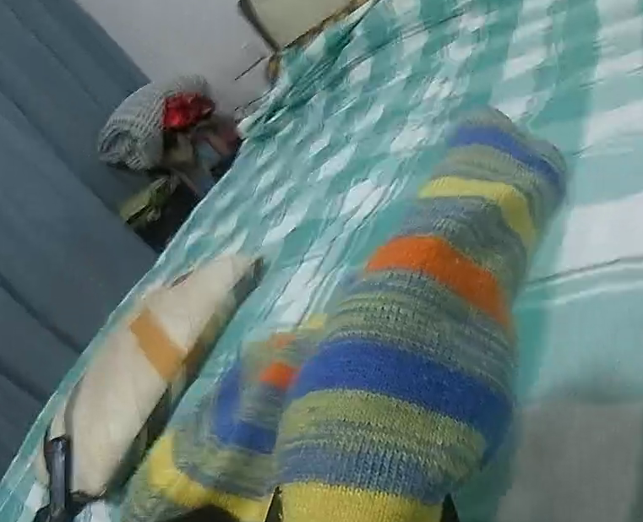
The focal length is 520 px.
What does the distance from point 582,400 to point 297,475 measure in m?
0.208

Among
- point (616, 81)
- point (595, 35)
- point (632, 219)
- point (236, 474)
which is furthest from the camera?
point (595, 35)

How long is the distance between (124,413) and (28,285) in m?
1.503

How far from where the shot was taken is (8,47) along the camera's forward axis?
6.074 feet

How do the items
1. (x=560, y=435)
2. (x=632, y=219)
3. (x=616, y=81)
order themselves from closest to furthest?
(x=560, y=435)
(x=632, y=219)
(x=616, y=81)

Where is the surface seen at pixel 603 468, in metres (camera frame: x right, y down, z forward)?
(0.132, 0.091, 0.203)

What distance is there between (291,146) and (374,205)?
0.794m

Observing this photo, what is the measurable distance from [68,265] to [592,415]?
1.997 metres

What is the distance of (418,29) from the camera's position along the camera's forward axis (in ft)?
3.970

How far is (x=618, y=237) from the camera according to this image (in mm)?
312

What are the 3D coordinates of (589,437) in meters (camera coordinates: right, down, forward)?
(0.132, 0.082, 0.221)

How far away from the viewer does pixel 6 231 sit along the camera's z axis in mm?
1724

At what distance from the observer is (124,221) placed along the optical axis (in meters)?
2.079

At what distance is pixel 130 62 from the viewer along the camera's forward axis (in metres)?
2.308

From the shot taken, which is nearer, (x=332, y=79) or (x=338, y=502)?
(x=338, y=502)

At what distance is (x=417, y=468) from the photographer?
0.086 meters

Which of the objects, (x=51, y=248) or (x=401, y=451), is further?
(x=51, y=248)

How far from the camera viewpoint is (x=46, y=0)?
6.662 ft

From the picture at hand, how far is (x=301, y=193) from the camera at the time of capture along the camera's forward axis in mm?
906

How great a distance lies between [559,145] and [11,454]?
1.913 meters

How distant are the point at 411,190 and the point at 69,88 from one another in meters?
2.028

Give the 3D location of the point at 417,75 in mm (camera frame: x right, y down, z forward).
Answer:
(191, -395, 1033)

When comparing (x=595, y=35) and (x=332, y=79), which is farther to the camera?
(x=332, y=79)
